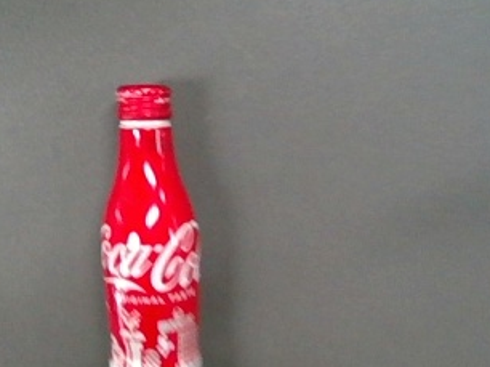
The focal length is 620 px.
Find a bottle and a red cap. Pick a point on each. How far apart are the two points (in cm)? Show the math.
Bottle: pixel (149, 228), depth ≈ 31.0 cm
Red cap: pixel (140, 101), depth ≈ 30.5 cm
Difference in the image plane ≈ 6.3 cm
Depth difference = 31.0 − 30.5 = 0.5 cm
Distance = √(difference in the image plane² + depth difference²) = √(6.3² + 0.5²) = 6.3 cm
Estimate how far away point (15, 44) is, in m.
0.33
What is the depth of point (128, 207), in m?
0.31
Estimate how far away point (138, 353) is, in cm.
32.7
